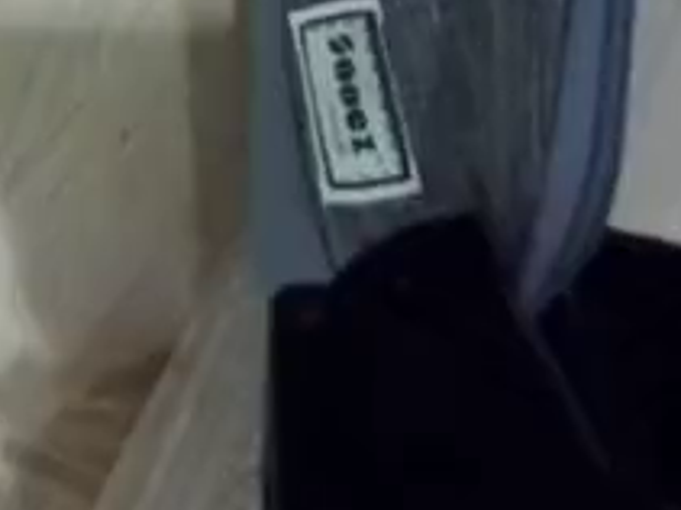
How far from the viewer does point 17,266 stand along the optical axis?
9.43 inches

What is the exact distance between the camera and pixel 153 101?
0.247 meters

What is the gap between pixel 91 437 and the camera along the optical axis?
24.6 centimetres

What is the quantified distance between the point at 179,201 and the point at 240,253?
0.018 m

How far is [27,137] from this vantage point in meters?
0.239

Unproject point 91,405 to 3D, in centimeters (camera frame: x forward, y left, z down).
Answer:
(24.6, 5.2, 3.1)

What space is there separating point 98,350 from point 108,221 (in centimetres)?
2.7

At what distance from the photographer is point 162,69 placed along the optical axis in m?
0.248

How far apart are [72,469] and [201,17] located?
99mm

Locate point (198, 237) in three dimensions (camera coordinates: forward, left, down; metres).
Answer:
(0.252, 0.031, -0.004)

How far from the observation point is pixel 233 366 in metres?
0.255

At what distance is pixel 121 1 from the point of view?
244mm

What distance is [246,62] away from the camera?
0.830 ft

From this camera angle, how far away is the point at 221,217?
0.830ft

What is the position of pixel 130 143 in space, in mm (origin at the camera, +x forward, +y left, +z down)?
(246, 45, -24)
